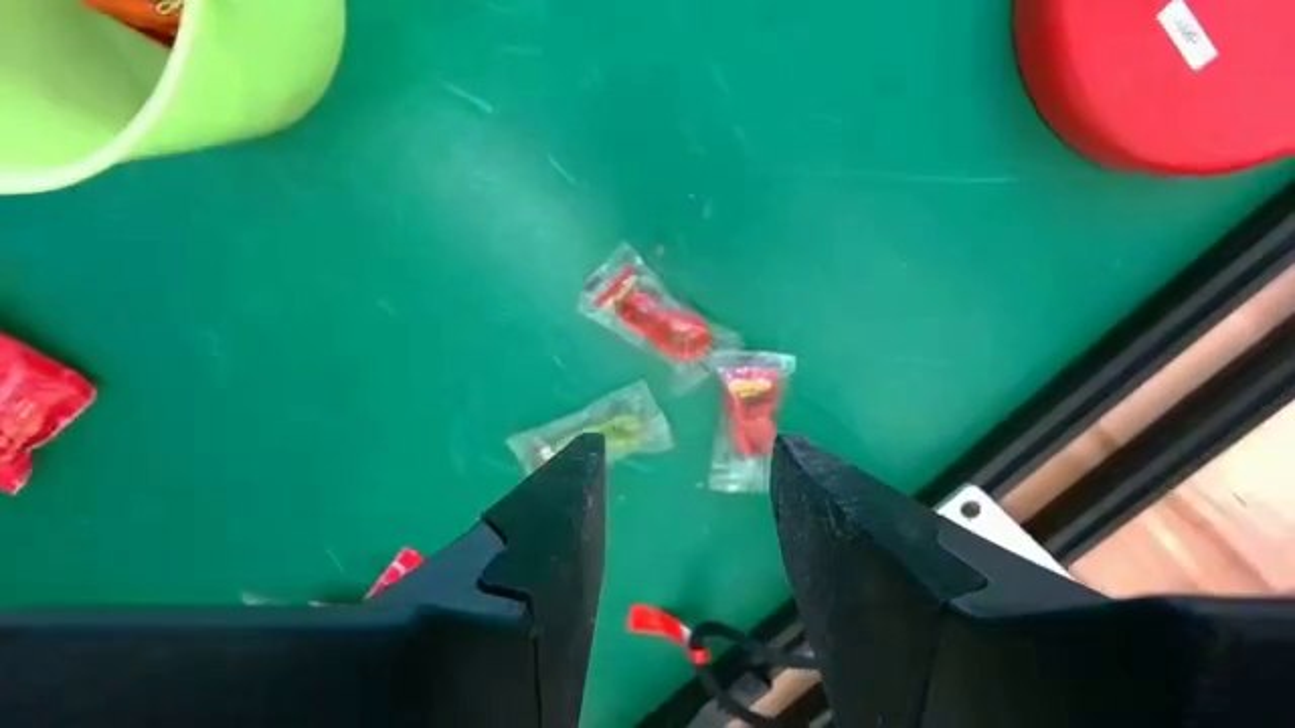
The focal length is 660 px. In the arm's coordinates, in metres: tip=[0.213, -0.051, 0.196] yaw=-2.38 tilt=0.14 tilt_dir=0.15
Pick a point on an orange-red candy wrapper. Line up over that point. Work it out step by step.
Orange-red candy wrapper: at (47, 393)
Spot straight below the gripper: (718, 279)
Gap right in the image ≈ -0.330 m
Gap up in the image ≈ -0.059 m
Image right, in the arm's axes = (cos(yaw), sin(yaw)) = (cos(-2.38), sin(-2.38)) = (-0.724, -0.690)
Image up, in the arm's axes = (-sin(yaw), cos(yaw)) = (0.690, -0.724)
Move = gap right · image right + gap up · image up = -0.330 · (-0.724, -0.690) + (-0.059) · (0.690, -0.724) = (0.198, 0.270) m
New position = tip + move = (0.213, -0.051) + (0.198, 0.270) = (0.411, 0.219) m
Length of the move = √(0.198² + 0.270²) = 0.335 m
Lined up already (within 0.02 m)? 0.335 ≥ 0.02, so no
